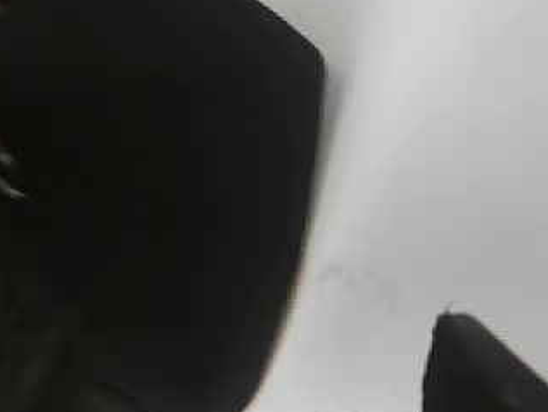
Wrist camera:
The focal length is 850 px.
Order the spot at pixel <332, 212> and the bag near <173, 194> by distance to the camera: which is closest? the bag near <173, 194>
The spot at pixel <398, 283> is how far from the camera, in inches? 13.4 inches
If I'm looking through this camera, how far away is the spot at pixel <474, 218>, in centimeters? 33.7 centimeters
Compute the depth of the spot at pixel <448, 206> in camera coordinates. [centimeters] 33.9 centimeters
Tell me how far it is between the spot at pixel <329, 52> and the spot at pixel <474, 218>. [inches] 3.6 inches
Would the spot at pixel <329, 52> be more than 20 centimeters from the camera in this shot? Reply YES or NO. YES
